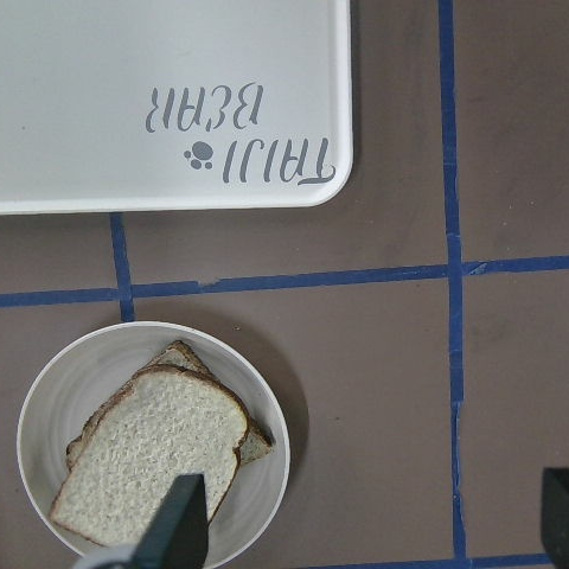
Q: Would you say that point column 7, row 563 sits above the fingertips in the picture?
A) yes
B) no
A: B
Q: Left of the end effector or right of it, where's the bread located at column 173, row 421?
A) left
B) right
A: A
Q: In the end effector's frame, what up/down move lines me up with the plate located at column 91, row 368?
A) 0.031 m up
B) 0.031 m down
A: B
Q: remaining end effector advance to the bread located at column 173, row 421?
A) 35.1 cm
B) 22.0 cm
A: B
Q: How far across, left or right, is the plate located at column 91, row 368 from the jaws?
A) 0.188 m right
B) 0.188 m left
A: B
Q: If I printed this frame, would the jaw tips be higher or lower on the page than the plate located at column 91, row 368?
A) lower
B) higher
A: A
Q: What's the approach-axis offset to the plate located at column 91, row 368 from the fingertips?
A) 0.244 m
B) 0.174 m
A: A
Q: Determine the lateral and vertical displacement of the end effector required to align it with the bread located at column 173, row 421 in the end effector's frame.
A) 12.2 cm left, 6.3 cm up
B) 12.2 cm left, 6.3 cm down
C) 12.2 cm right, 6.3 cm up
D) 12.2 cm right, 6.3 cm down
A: B
